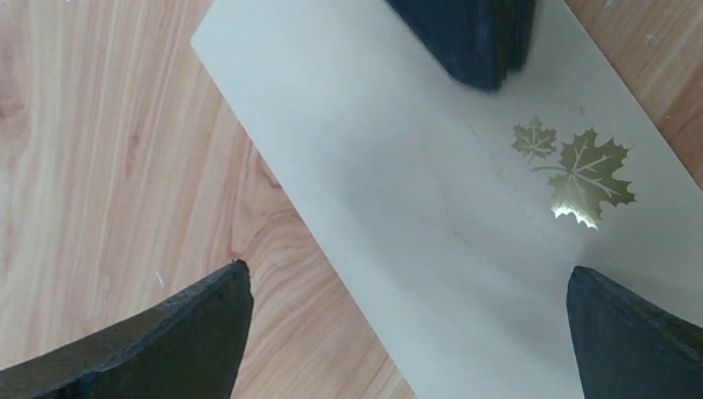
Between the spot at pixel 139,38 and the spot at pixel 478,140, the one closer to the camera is the spot at pixel 478,140.
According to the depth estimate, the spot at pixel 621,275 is 139 millimetres from the camera.
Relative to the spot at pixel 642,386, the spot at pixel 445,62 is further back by 42 millimetres.
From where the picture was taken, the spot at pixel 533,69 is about 141 millimetres away.
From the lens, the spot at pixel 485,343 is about 171 millimetres away.
